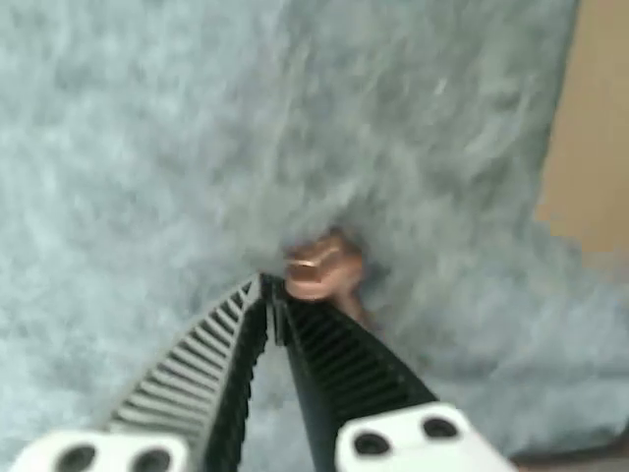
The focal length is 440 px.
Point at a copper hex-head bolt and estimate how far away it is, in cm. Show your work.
Position in the image: (324, 269)
Edge pixels: (286, 282), (361, 277)
Apparent span = √((361 - 286)² + (282 - 277)²) = 75 px
Actual span ≈ 1.9 cm
Distance from the camera = focal length · actual span / apparent span = 440 · 1.9 / 75 = 11.1 cm
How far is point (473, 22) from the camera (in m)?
0.095
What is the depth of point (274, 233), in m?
0.111
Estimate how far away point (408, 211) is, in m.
0.112
